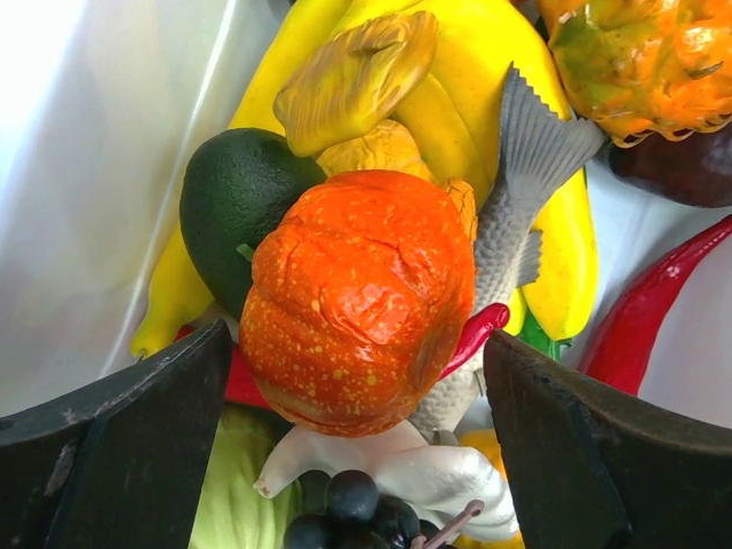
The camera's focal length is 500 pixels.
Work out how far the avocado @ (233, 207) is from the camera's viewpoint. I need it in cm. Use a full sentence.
In camera coordinates, the avocado @ (233, 207) has a depth of 16.1 centimeters.
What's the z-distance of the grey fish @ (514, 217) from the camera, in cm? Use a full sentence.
The grey fish @ (514, 217) sits 20.4 centimeters from the camera.
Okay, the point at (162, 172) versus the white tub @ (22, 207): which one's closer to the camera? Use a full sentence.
Between the white tub @ (22, 207) and the point at (162, 172), the nearer to the camera turns out to be the white tub @ (22, 207).
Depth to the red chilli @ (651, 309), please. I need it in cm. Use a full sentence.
The distance between the camera and the red chilli @ (651, 309) comes out to 26.6 centimeters.
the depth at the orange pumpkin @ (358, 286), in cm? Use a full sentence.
The photo places the orange pumpkin @ (358, 286) at a depth of 11.8 centimeters.
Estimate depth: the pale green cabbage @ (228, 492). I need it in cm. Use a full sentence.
The camera sees the pale green cabbage @ (228, 492) at a depth of 18.1 centimeters.
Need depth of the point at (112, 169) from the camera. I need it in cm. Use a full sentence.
The point at (112, 169) lies at roughly 15.5 centimeters from the camera.
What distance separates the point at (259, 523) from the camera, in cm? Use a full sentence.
The point at (259, 523) sits 18.3 centimeters from the camera.
